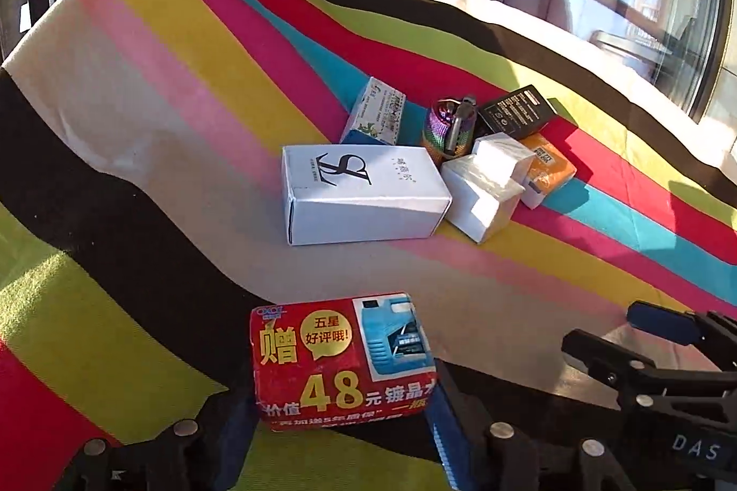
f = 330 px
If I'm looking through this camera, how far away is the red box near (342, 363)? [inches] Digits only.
3.8
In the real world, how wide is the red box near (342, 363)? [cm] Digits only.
5.4
